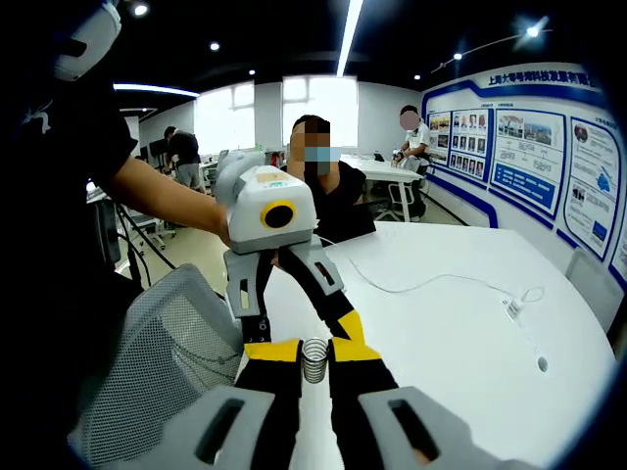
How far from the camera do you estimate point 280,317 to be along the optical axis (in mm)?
366

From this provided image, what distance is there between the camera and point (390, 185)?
2.196 metres

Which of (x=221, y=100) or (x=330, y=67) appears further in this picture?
(x=221, y=100)

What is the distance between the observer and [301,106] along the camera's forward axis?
12.301 feet

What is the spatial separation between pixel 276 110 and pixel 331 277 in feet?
15.588

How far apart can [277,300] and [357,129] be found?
4386 mm

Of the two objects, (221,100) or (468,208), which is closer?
(468,208)

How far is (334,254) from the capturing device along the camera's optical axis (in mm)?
568

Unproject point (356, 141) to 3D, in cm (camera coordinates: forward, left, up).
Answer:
(399.2, -83.6, 216.6)

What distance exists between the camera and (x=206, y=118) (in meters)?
3.854

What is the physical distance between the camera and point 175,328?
0.224 metres

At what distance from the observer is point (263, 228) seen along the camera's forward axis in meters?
0.158

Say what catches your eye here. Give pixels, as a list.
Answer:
- grey mesh chair (167, 363)

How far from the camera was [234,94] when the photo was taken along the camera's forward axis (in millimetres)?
3613

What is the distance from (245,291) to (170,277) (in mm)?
164

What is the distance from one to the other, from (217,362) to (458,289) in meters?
0.536

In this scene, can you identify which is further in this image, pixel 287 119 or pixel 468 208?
pixel 287 119

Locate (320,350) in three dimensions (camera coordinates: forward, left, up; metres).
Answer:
(0.111, -0.002, -0.063)
